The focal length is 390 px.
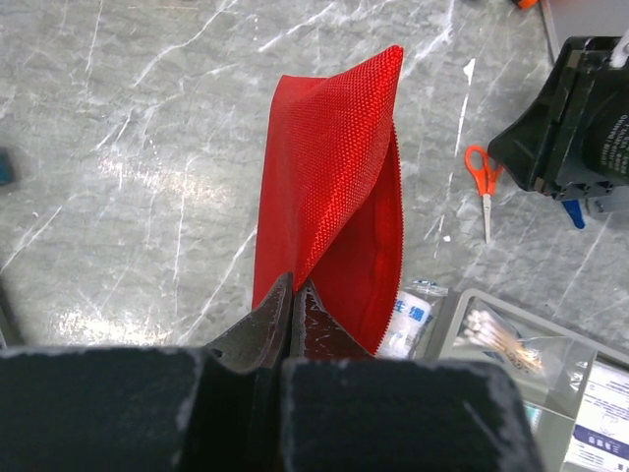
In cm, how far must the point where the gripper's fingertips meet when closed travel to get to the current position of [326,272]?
4.3

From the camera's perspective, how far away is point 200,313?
0.983 ft

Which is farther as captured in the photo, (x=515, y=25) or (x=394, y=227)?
(x=515, y=25)

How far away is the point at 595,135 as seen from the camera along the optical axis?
0.754ft

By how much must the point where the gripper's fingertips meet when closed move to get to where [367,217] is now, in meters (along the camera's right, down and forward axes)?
(0.030, -0.027, 0.026)

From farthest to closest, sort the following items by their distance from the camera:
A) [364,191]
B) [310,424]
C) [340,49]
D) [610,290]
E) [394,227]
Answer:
1. [610,290]
2. [340,49]
3. [394,227]
4. [364,191]
5. [310,424]

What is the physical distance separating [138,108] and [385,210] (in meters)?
0.225

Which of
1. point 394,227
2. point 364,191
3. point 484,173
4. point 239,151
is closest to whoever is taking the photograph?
point 364,191

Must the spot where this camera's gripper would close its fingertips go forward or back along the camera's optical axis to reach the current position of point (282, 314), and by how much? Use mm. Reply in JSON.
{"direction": "back", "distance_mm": 48}

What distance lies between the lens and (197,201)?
302 mm

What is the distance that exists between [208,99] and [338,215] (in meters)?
0.229

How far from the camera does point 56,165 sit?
280mm

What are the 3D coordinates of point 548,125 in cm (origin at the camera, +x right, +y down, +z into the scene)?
(15.7, -7.6, 25.4)

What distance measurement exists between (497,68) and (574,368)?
0.287m

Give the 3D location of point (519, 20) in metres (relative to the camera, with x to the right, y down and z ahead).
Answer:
(0.204, -0.215, 0.376)

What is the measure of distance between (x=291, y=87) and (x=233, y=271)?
170mm

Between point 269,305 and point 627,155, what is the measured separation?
0.225m

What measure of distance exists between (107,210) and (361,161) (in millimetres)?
237

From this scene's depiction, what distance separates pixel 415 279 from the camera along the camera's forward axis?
1.122 feet

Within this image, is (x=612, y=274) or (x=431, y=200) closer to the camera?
(x=431, y=200)

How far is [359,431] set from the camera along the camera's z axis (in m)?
0.030

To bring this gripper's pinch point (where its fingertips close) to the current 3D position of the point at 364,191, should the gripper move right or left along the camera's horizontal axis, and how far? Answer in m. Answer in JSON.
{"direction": "right", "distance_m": 0.023}

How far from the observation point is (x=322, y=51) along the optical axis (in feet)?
1.078

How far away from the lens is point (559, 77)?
0.816ft

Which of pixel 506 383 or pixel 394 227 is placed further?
pixel 394 227

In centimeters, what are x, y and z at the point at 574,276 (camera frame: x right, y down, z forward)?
(26.2, 3.8, 38.2)

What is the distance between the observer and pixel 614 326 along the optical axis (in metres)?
0.391
